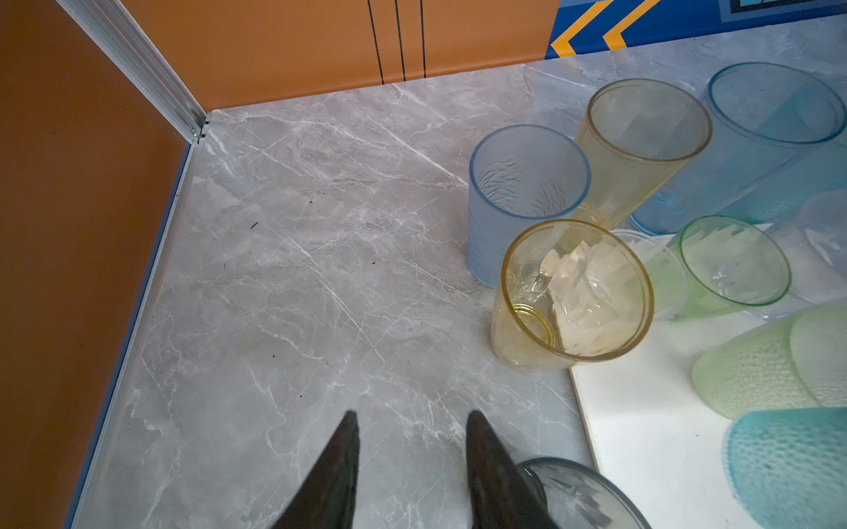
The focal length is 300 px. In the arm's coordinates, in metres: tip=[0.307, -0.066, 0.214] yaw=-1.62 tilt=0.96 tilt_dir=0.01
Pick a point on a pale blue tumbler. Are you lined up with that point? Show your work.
Pale blue tumbler: pixel (530, 171)
Going straight down, the gripper lands at: (428, 430)
Error right in the picture ≈ 0.099 m
Error up in the picture ≈ 0.186 m
Picture right, in the arm's axes = (cos(yaw), sin(yaw)) = (cos(-1.62), sin(-1.62)) = (-0.049, -0.999)
Picture up, in the arm's axes = (-sin(yaw), cos(yaw)) = (0.999, -0.049)
Move = error right * picture right + error up * picture up = 0.099 * (-0.049, -0.999) + 0.186 * (0.999, -0.049) = (0.181, -0.108) m
Target = tip + move = (0.307, -0.066) + (0.181, -0.108) = (0.488, -0.174) m
Distance to move = sqrt(0.181^2 + (-0.108)^2) = 0.211 m
Lined up (within 0.02 m)? 0.211 >= 0.02, so no
